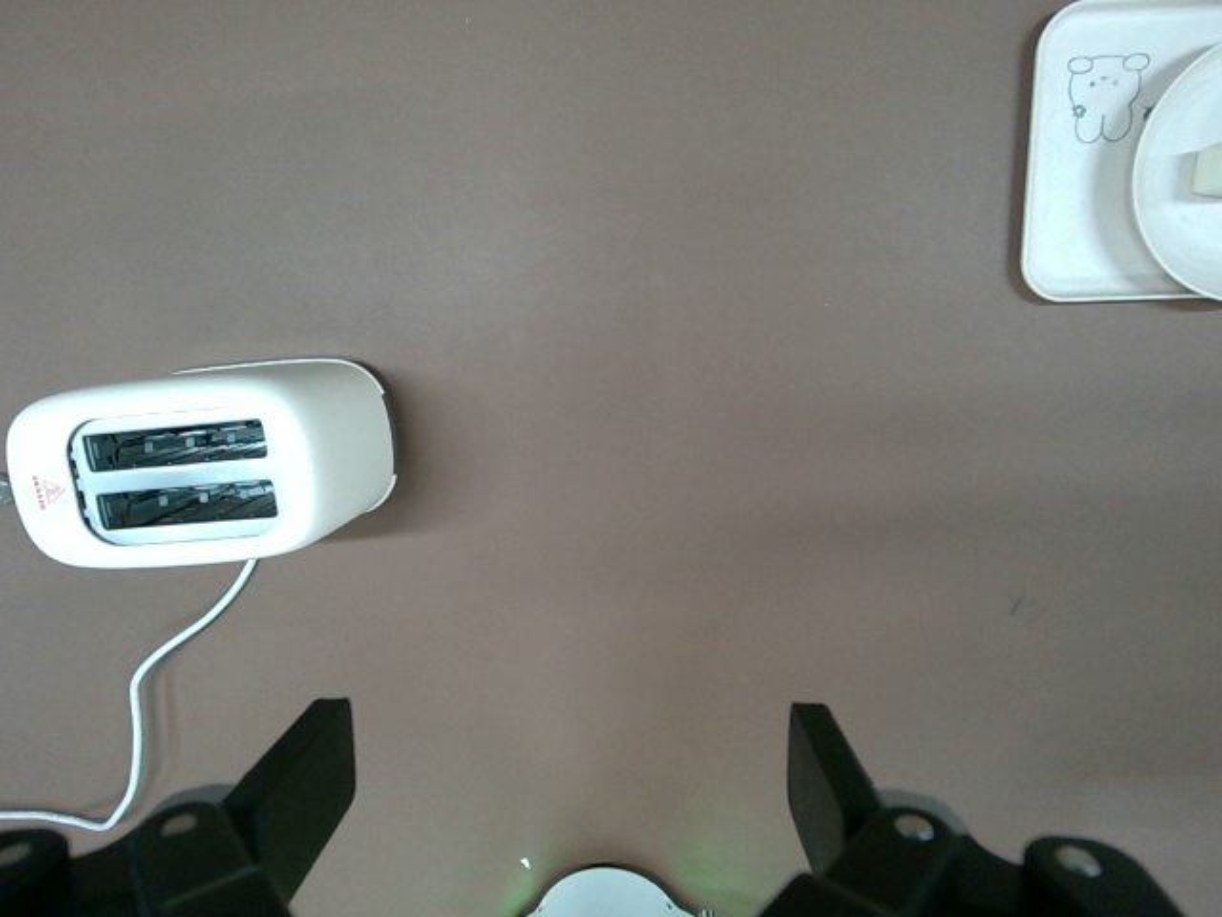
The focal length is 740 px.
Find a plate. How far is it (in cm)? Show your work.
Position in the image: (1177, 220)
Edge pixels: (1177, 79), (1177, 279)
Span in pixels = 279 − 79 = 200 px
True span ≈ 15.0 cm
Depth = focal length × true span / span in pixels = 740 × 15.0 / 200 = 55.5 cm
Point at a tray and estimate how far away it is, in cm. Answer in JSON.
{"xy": [1083, 247], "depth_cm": 58.7}
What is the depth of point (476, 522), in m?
0.659
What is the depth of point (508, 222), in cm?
61.0
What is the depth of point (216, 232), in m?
0.624
